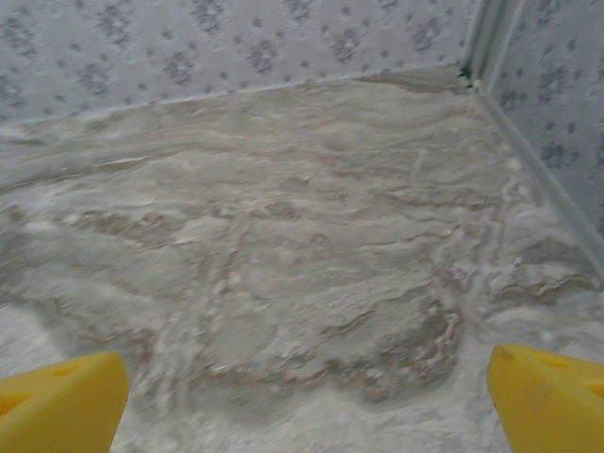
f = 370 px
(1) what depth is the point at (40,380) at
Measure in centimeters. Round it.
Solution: About 8 cm from the camera.
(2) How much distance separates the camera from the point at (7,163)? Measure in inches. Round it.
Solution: About 18 in.
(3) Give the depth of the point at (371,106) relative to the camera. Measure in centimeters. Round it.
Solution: Depth: 48 cm.
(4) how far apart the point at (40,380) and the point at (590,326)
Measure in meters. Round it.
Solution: Estimated: 0.35 m.
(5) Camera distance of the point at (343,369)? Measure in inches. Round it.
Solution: 11 in, roughly.
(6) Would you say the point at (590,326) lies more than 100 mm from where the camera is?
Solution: Yes
